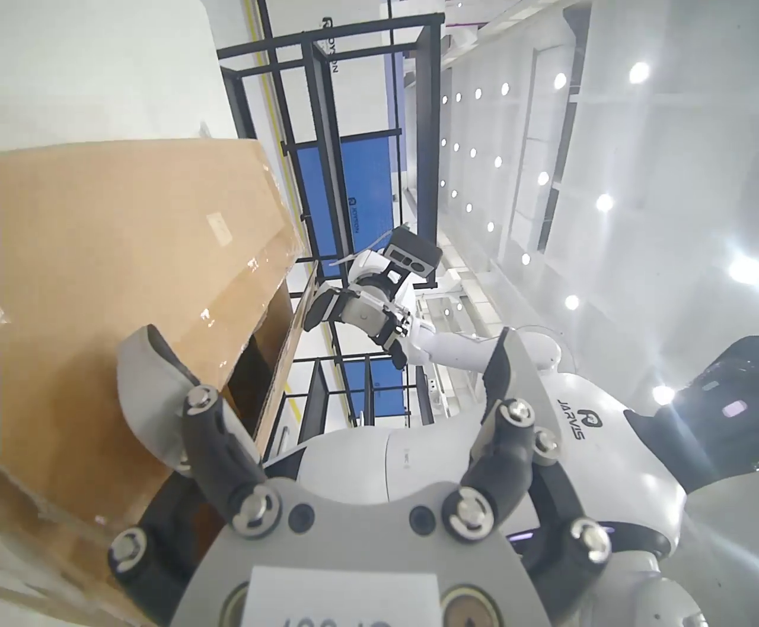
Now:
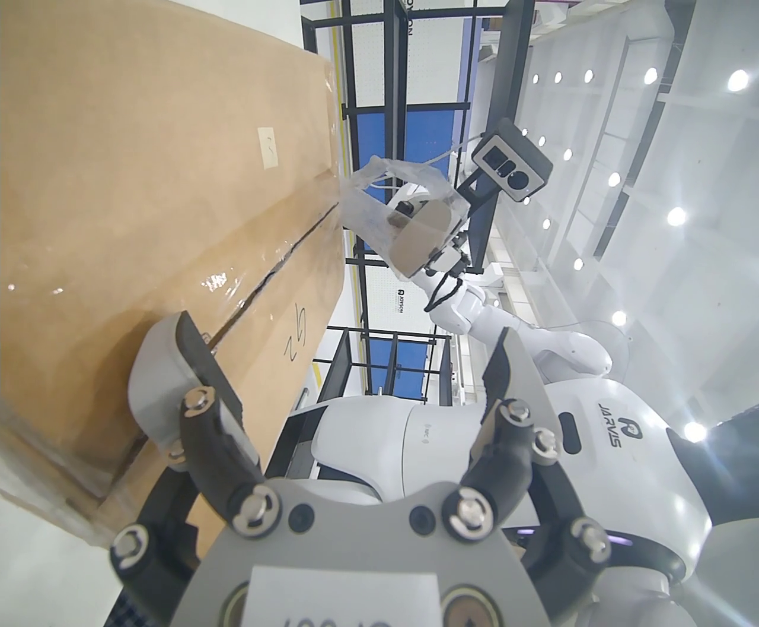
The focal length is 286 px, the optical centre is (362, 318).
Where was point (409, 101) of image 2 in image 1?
[342, 133]
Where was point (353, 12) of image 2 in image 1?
[279, 59]
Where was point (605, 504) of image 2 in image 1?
[581, 497]
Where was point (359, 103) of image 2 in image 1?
[297, 139]
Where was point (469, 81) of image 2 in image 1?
[397, 108]
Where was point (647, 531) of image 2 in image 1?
[626, 515]
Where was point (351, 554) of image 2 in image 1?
on the gripper
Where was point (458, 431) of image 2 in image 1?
[436, 449]
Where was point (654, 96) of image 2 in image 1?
[566, 98]
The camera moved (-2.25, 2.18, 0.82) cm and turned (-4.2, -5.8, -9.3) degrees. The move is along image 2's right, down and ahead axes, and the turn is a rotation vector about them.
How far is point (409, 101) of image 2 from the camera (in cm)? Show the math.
Same point in image 1: (342, 133)
Lens distortion: small
Without the rotation = (342, 133) rotated by (4.2, 5.8, 9.3) degrees = (404, 103)
Shift in x = 404 - 409 = -5 px, too small to triangulate
Depth by eye ~ 246.0 cm
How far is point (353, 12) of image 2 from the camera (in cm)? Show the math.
Same point in image 1: (279, 59)
Lens distortion: too large to triangulate
Depth by eye ~ 208.5 cm
